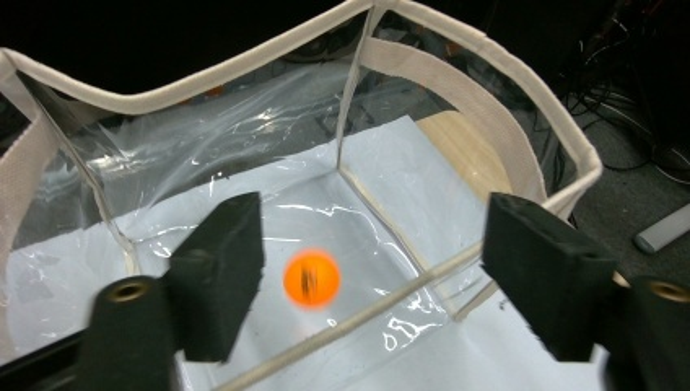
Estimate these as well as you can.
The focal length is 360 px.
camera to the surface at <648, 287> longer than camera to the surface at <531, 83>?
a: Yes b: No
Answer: b
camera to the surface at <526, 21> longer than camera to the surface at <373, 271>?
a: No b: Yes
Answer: b
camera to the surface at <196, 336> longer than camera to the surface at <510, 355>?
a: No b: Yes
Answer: a
